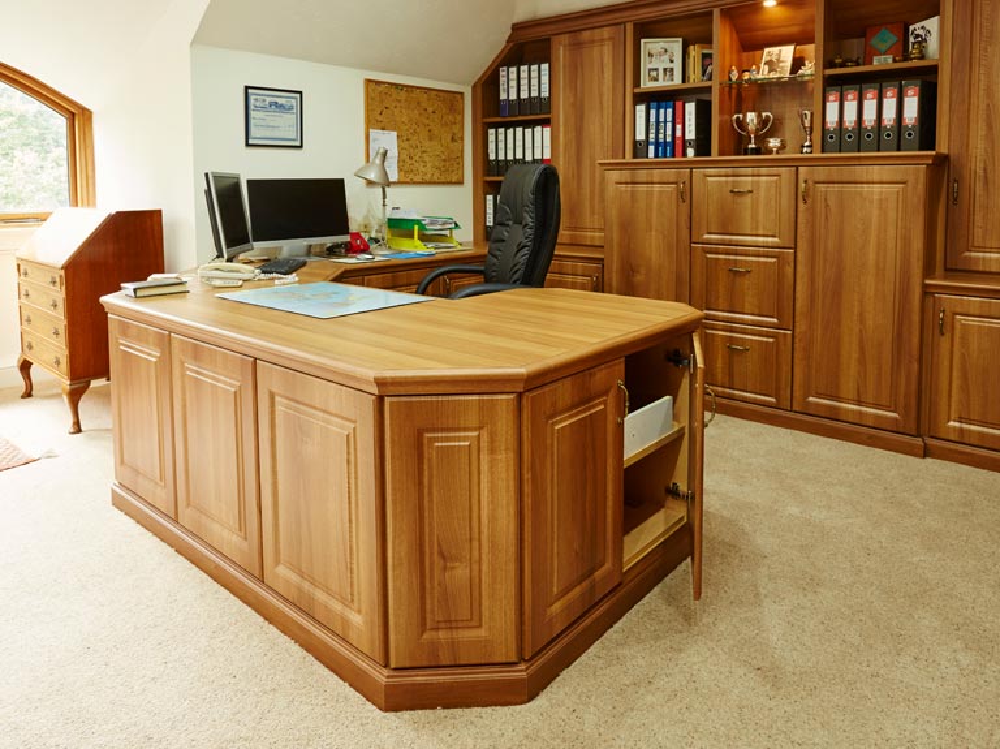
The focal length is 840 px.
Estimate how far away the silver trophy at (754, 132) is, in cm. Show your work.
Endpoints: (752, 111), (752, 155)
Actual size ≈ 23.1 cm
Apparent size = 155 - 111 = 44 px
Distance = focal length · actual size / apparent size = 840 · 23.1 / 44 = 441.0 cm
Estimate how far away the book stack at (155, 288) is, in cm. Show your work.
Endpoints: (120, 289), (187, 282)
Actual size ≈ 23.5 cm
Apparent size = √((187 - 120)² + (289 - 282)²) = 67 px
Distance = focal length · actual size / apparent size = 840 · 23.5 / 67 = 294.6 cm
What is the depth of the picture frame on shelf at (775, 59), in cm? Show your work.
Endpoints: (760, 61), (793, 61)
Actual size ≈ 16.6 cm
Apparent size = 793 - 760 = 33 px
Distance = focal length · actual size / apparent size = 840 · 16.6 / 33 = 422.5 cm
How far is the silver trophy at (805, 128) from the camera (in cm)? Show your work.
Endpoints: (805, 109), (805, 154)
Actual size ≈ 22.2 cm
Apparent size = 154 - 109 = 45 px
Distance = focal length · actual size / apparent size = 840 · 22.2 / 45 = 414.4 cm
